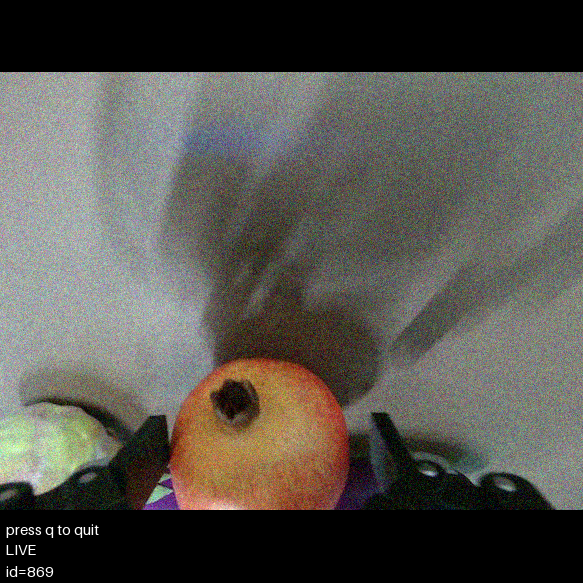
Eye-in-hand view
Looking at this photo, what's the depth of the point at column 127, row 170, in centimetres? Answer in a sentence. In this image, the depth of the point at column 127, row 170 is roughly 12.0 cm.
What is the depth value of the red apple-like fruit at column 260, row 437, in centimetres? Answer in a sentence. Relative to the camera, the red apple-like fruit at column 260, row 437 sits at a depth of 12.6 cm.
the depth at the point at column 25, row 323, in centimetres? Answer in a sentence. From the lens, the point at column 25, row 323 is about 17.0 cm away.
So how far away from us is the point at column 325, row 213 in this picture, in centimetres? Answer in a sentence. The camera depth at the point at column 325, row 213 is 12.3 cm.
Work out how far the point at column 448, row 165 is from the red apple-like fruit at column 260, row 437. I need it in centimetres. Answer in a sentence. Going straight from the point at column 448, row 165 to the red apple-like fruit at column 260, row 437 covers 11.1 cm.
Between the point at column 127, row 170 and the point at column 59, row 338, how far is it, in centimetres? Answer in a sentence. The real-world distance between the point at column 59, row 338 and the point at column 127, row 170 is approximately 10.4 cm.
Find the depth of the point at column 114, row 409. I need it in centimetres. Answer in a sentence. Seen from the camera, the point at column 114, row 409 lies at a depth of 20.8 cm.
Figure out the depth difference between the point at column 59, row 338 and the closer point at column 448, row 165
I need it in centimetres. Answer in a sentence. The difference in camera distance, the point at column 59, row 338 minus the point at column 448, row 165, is 6.5 cm.
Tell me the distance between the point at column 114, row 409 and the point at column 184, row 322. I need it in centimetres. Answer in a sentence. Going straight from the point at column 114, row 409 to the point at column 184, row 322 covers 9.2 cm.
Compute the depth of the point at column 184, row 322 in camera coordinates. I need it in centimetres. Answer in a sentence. The distance between the lens and the point at column 184, row 322 is 16.0 cm.
